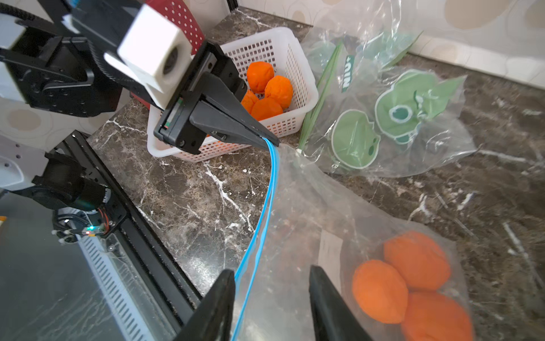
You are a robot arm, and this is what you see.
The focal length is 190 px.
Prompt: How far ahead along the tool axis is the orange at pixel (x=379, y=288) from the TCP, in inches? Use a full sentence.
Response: The approach depth from the fingertips to the orange at pixel (x=379, y=288) is about 3.9in.

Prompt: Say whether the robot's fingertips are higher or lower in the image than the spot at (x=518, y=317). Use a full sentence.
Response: In the image, the robot's fingertips appear higher than the spot at (x=518, y=317).

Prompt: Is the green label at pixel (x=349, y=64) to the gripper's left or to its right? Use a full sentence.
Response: Measured against the claw, the green label at pixel (x=349, y=64) lies right.

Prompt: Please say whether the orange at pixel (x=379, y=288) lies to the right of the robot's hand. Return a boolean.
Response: true

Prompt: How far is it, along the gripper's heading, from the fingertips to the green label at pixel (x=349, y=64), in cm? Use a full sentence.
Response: The fingertips would come level with the green label at pixel (x=349, y=64) after a forward move of 35.7cm.

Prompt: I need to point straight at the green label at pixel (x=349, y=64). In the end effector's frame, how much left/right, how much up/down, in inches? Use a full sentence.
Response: To line the gripper up with the green label at pixel (x=349, y=64) in its own frame, it should move 5.8in to the right and 3.6in up.

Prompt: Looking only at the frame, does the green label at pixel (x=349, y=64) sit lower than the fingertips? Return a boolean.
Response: False.

